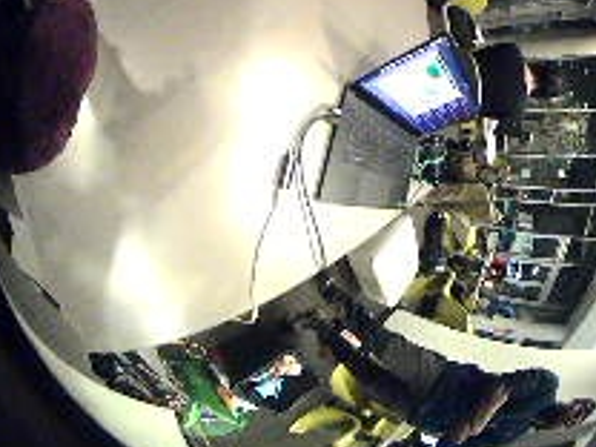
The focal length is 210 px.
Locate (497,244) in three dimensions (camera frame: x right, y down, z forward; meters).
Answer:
(5.104, 1.118, 4.464)

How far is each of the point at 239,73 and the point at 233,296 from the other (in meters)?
0.366

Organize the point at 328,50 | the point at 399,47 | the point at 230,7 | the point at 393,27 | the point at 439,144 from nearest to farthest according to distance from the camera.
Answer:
the point at 230,7 → the point at 328,50 → the point at 393,27 → the point at 399,47 → the point at 439,144

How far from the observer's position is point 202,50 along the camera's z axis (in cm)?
23.4

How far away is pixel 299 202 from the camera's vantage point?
41.9 centimetres

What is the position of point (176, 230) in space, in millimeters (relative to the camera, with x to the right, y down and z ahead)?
(-175, 22, 313)

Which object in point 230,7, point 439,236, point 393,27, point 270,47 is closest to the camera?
point 230,7

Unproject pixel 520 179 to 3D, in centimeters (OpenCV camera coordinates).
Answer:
(570.0, -56.5, 373.7)

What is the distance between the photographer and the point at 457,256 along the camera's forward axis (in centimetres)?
283.1

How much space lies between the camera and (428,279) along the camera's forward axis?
2.483m

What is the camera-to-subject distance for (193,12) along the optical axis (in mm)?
201

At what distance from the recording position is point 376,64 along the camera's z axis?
1.354 ft

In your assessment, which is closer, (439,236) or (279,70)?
(279,70)

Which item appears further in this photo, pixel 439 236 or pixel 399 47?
pixel 439 236

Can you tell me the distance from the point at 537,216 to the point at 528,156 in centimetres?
165.7

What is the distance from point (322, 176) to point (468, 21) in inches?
79.02

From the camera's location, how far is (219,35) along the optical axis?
0.768 ft

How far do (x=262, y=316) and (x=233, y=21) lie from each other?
53.82 inches

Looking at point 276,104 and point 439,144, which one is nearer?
point 276,104

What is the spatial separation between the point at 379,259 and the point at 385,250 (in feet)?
0.213

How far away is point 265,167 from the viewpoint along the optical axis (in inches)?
14.07

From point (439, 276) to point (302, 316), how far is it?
6.170ft

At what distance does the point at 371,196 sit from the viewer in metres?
0.518
